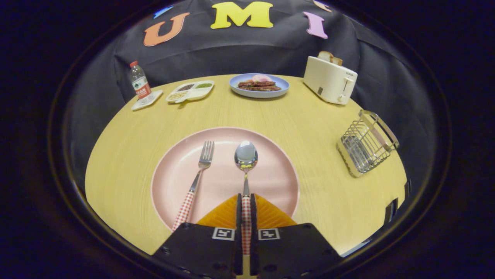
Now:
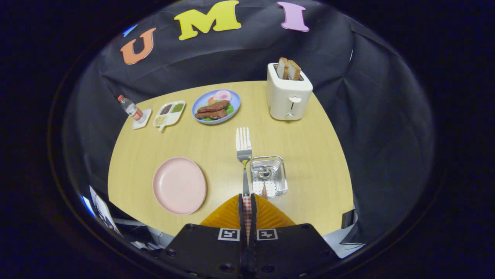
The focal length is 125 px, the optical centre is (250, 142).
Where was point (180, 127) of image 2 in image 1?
[210, 101]
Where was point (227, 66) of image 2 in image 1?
[255, 60]
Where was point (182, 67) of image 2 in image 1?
[206, 54]
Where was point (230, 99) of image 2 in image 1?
[272, 82]
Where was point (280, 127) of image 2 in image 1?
[332, 110]
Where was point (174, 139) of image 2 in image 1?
[203, 113]
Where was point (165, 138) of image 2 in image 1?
[184, 115]
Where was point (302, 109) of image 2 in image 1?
[348, 93]
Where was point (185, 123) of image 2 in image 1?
[217, 98]
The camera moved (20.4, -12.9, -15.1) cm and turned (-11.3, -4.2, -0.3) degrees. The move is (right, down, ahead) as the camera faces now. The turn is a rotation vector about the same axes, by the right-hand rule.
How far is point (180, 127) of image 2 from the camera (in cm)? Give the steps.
Match in image 1: (210, 101)
Lens distortion: too large to triangulate
Depth by eye ≈ 46.1 cm
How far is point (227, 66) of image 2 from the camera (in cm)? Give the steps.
Match in image 1: (255, 60)
Lens distortion: too large to triangulate
Depth by eye ≈ 60.1 cm
